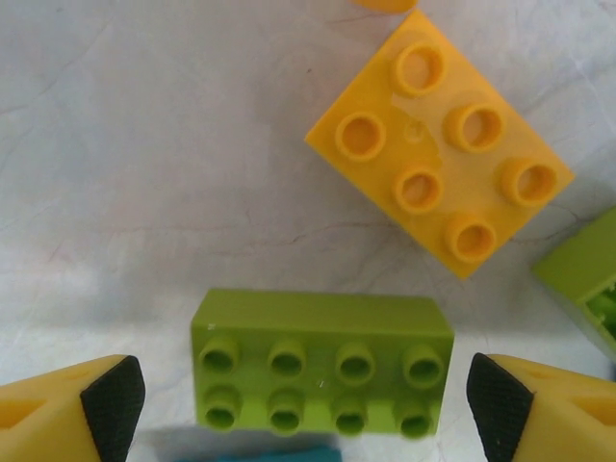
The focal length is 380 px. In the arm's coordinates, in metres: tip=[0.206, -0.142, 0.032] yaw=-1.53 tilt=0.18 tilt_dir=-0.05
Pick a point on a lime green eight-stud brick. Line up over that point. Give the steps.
Lime green eight-stud brick: at (322, 361)
Going straight down, the gripper lands at: (305, 375)
Error right in the picture ≈ 0.004 m
Error up in the picture ≈ 0.004 m
Picture right, in the arm's axes = (cos(yaw), sin(yaw)) = (cos(-1.53), sin(-1.53)) = (0.041, -0.999)
Picture up, in the arm's axes = (-sin(yaw), cos(yaw)) = (0.999, 0.041)
Move = error right * picture right + error up * picture up = 0.004 * (0.041, -0.999) + 0.004 * (0.999, 0.041) = (0.004, -0.004) m
Goal = tip + move = (0.206, -0.142) + (0.004, -0.004) = (0.210, -0.146) m
Length of the move = sqrt(0.004^2 + (-0.004)^2) = 0.006 m
Lined up already (within 0.02 m)? 0.006 < 0.02, so yes
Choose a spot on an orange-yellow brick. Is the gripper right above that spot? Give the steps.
Orange-yellow brick: at (438, 192)
Going straight down, the gripper lands at: (305, 375)
Error right in the picture ≈ 0.027 m
Error up in the picture ≈ 0.046 m
Picture right, in the arm's axes = (cos(yaw), sin(yaw)) = (cos(-1.53), sin(-1.53)) = (0.041, -0.999)
Picture up, in the arm's axes = (-sin(yaw), cos(yaw)) = (0.999, 0.041)
Move = error right * picture right + error up * picture up = 0.027 * (0.041, -0.999) + 0.046 * (0.999, 0.041) = (0.047, -0.025) m
Goal = tip + move = (0.206, -0.142) + (0.047, -0.025) = (0.253, -0.167) m
Length of the move = sqrt(0.047^2 + (-0.025)^2) = 0.053 m
Lined up (within 0.02 m)? 0.053 >= 0.02, so no
